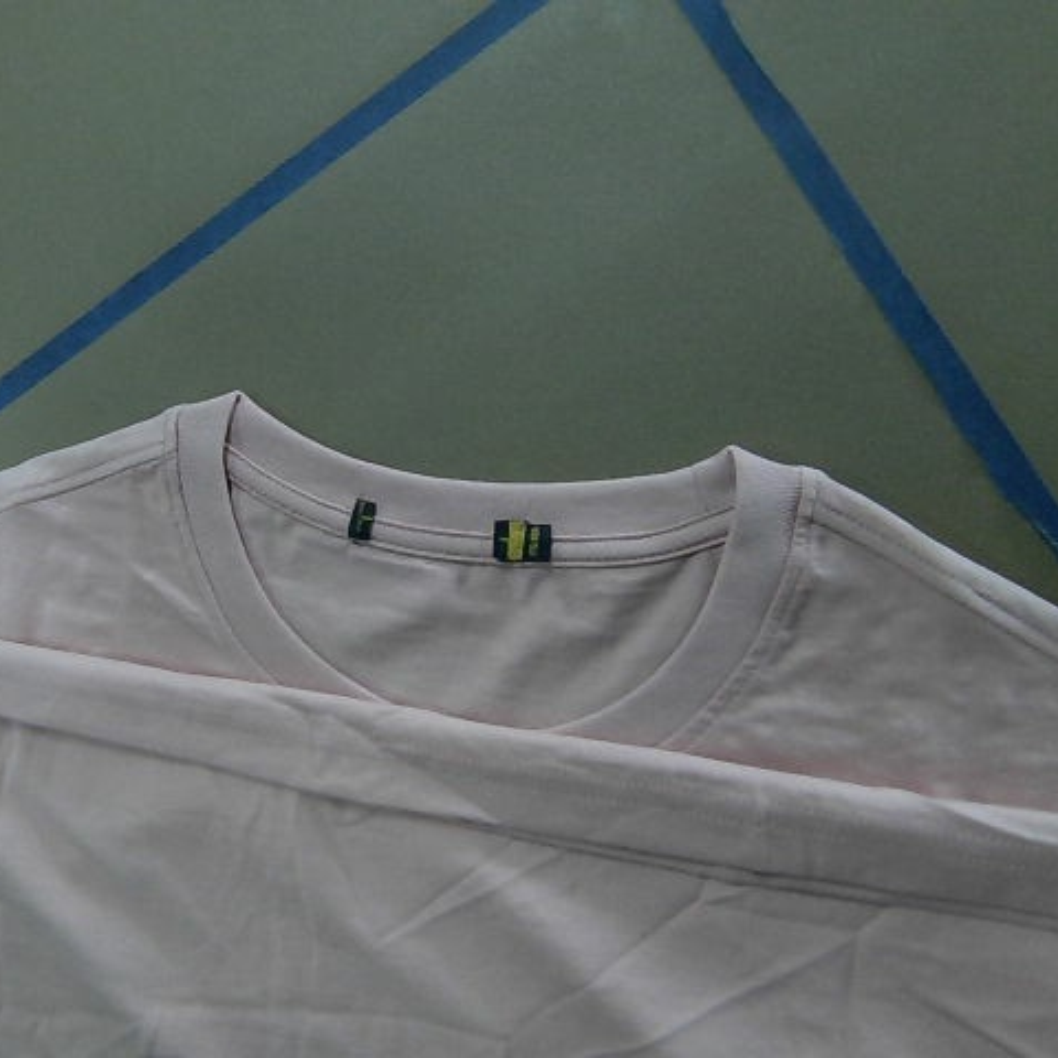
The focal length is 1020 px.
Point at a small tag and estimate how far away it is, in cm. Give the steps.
Pixel: (523, 541)
Opposite edges: (494, 541), (549, 541)
Apparent span = 549 - 494 = 55 px
Real span ≈ 1.6 cm
Distance = focal length × real span / apparent span = 1020 × 1.6 / 55 = 29.7 cm
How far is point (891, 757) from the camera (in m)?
0.272
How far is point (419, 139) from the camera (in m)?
0.313
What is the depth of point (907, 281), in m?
0.272
